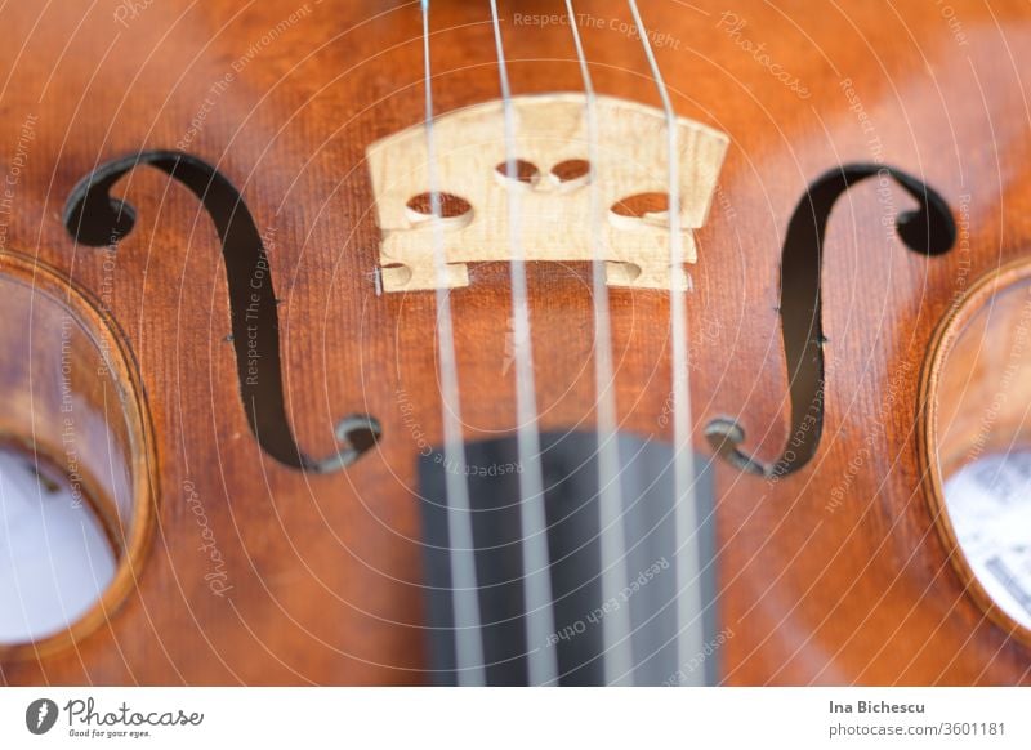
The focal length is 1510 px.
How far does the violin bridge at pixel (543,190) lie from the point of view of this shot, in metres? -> ~0.184 metres
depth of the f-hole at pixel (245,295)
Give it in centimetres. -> ~18.7 centimetres
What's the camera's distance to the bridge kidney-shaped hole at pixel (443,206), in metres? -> ~0.186 metres
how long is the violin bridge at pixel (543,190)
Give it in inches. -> ~1.6 inches
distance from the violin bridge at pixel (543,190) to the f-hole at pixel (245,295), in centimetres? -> ~3.9 centimetres
